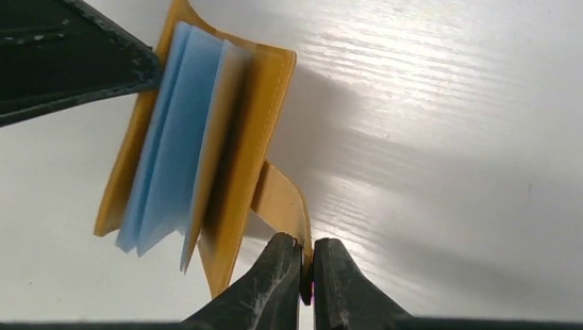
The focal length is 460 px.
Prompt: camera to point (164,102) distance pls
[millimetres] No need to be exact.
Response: 176 mm

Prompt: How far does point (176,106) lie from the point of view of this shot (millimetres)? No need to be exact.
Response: 177 mm

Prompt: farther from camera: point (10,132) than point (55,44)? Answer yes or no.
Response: yes

